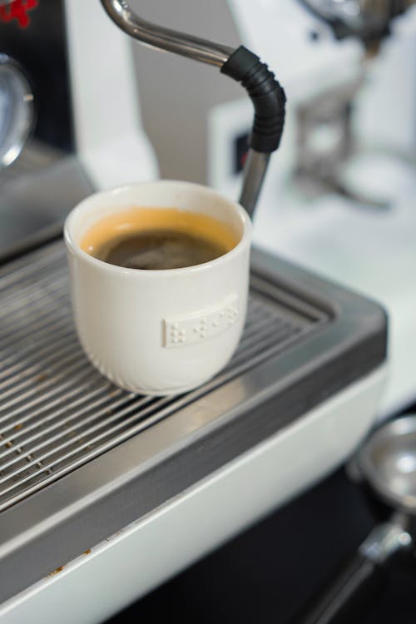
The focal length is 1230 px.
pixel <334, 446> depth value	0.618 meters
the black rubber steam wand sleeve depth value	0.526 meters
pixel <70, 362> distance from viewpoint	0.563 meters
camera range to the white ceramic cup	0.508 meters
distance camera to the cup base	0.544 meters
